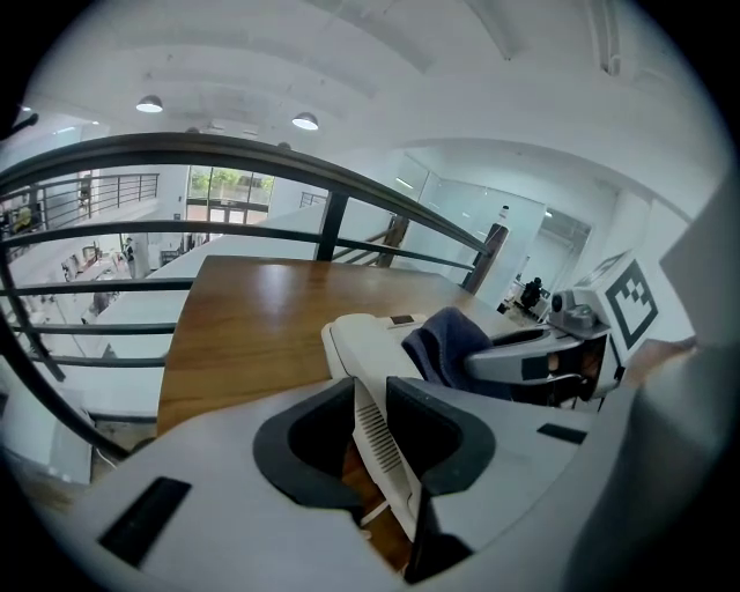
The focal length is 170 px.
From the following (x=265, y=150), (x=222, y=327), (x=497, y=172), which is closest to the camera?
(x=222, y=327)

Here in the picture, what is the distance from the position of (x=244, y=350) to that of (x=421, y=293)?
21.79 inches

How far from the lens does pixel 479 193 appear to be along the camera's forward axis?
413.6 cm

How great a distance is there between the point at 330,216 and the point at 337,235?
7.1 centimetres

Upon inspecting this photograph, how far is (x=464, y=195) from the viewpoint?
14.535ft

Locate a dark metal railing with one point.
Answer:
(208, 141)

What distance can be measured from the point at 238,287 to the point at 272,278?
8.3 centimetres

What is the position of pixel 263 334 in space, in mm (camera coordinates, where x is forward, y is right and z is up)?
(229, -162, -58)

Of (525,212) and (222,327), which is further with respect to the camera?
(525,212)

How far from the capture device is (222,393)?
13.9 centimetres

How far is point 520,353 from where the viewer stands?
0.11m

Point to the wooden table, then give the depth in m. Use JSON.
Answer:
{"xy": [250, 319], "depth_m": 0.242}

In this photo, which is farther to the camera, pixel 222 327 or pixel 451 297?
pixel 451 297

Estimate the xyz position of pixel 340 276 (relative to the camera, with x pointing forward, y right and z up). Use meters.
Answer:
(0.495, -0.094, 0.054)

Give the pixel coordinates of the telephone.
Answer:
[361,341]

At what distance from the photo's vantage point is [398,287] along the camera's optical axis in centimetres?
58.7

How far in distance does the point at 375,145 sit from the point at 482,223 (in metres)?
3.59

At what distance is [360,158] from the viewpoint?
4057 millimetres

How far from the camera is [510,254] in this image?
3.78 metres

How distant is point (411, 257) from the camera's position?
951mm
